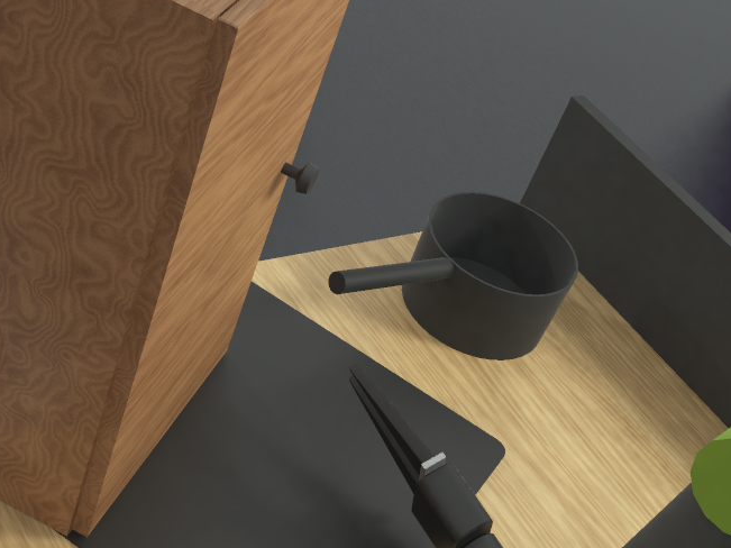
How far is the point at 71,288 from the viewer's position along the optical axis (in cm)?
96.3

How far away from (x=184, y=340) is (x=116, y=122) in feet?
0.91

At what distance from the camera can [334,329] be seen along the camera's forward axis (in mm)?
1411

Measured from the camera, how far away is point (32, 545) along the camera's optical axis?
3.581 ft

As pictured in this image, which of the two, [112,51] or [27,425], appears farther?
[27,425]

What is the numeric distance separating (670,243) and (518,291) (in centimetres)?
17.7

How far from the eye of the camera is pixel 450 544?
3.719ft

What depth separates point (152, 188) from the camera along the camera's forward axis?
89.3 centimetres

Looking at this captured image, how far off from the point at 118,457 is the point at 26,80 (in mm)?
333

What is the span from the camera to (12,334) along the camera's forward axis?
1.01m

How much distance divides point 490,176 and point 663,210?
145.8 centimetres

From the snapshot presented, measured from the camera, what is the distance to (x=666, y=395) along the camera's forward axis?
1.50m

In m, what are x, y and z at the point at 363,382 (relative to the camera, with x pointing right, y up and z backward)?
(-0.002, -0.096, -1.215)

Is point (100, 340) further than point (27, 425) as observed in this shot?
No

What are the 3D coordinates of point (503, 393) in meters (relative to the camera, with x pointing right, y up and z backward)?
(0.143, -0.124, -1.418)

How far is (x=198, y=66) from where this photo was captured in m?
0.83
